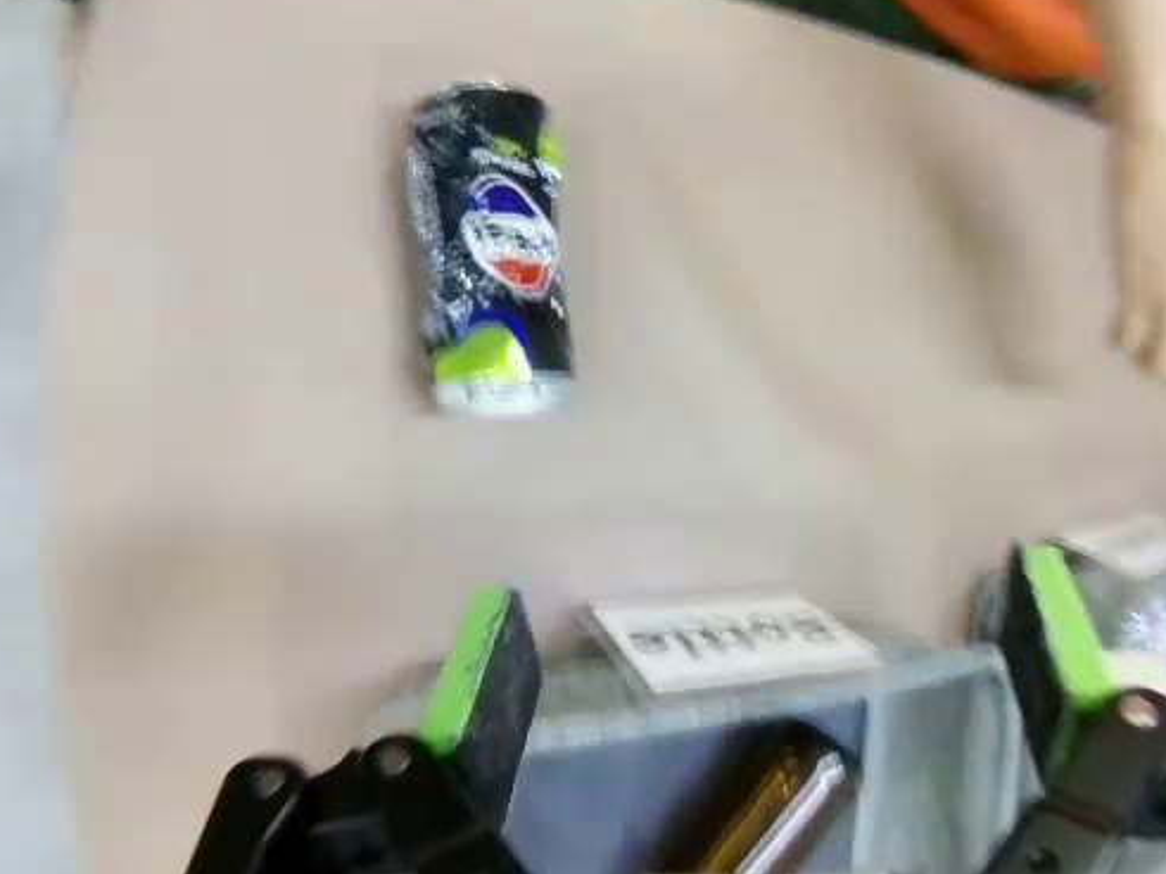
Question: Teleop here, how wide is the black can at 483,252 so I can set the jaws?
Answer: Probably around 2.4 inches.

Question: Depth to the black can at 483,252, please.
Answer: Roughly 12.9 inches.

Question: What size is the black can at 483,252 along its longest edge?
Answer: My estimate is 5.3 inches.

